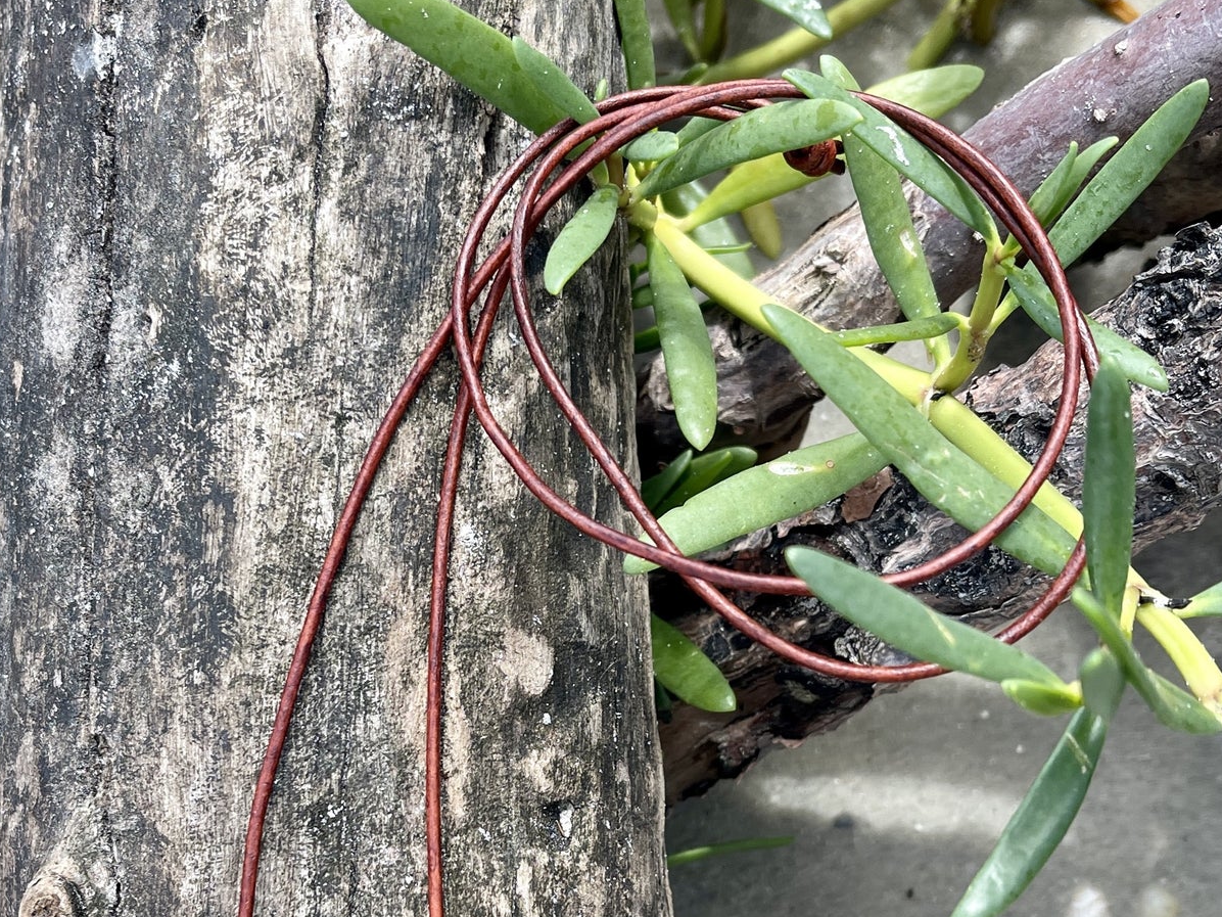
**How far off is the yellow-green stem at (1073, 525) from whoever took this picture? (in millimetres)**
about 258 mm

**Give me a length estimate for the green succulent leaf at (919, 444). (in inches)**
about 2.1 in

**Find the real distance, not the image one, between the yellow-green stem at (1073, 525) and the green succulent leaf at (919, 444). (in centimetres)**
about 3.2 cm

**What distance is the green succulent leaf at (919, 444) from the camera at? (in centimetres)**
about 24.0 cm

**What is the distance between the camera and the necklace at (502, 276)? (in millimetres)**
about 266 mm

